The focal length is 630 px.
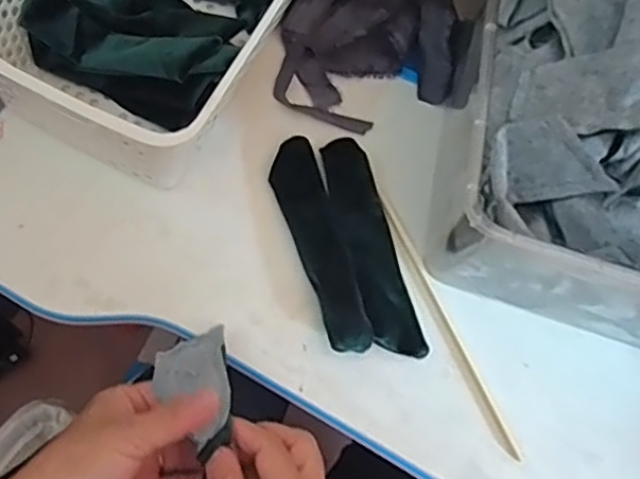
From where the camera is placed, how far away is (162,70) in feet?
1.541

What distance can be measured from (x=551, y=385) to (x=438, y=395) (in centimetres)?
8.4

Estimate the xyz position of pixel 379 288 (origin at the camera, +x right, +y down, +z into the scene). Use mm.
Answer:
(37, 31, 498)

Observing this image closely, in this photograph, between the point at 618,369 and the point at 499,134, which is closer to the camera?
the point at 499,134

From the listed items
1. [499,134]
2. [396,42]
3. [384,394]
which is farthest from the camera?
[396,42]

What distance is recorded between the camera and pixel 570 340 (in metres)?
0.537

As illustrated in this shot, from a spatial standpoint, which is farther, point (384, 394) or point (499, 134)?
point (384, 394)

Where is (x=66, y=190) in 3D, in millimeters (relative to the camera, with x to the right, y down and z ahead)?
(-204, -38, 484)

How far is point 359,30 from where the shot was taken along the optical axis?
57.5cm

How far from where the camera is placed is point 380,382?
49.2cm

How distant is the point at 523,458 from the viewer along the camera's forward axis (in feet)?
1.634

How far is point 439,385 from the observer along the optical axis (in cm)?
49.7

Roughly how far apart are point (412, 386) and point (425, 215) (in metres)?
0.131

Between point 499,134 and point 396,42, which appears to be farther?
point 396,42

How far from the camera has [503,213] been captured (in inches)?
16.39

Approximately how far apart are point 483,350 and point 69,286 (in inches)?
12.01

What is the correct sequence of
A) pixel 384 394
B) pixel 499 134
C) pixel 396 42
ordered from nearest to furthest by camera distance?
pixel 499 134 → pixel 384 394 → pixel 396 42

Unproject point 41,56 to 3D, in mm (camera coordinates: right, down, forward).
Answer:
(-239, -157, 495)

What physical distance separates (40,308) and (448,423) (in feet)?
0.956

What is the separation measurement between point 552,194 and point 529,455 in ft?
0.592

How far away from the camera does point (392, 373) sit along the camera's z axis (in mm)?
495

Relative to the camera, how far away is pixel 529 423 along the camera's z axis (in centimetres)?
51.2

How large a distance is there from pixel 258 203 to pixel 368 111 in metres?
0.134
